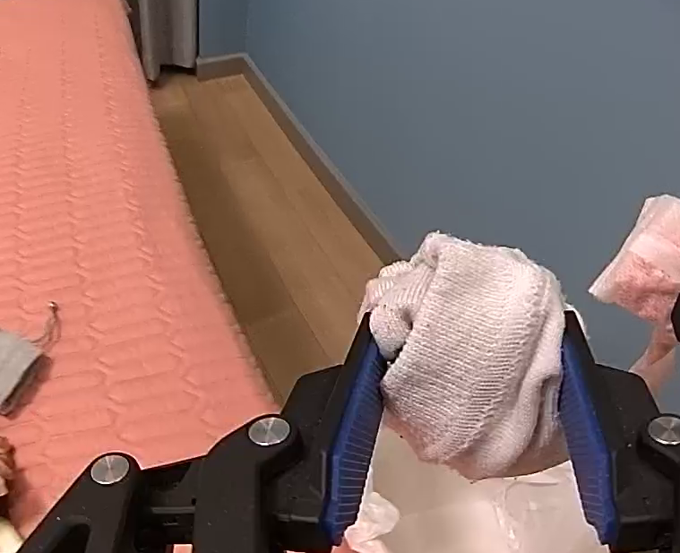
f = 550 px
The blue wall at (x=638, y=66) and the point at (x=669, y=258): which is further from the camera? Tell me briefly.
That would be the blue wall.
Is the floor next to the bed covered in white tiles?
No, the floor there is brown wood, not white tiles.
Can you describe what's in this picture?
My gripper is holding a bundled-up, pale knitted item beside a bed with a quilted cover, with a wooden floor and a painted wall behind.
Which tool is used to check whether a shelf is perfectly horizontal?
A spirit level
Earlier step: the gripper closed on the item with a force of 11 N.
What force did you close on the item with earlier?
I closed on it with a force of 11 N.
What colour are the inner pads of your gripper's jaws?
Dark blue
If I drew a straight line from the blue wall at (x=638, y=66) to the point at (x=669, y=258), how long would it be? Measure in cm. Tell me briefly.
Approximately 51.6 cm.
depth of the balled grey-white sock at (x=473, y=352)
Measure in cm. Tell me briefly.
Looks like 10.0 cm.
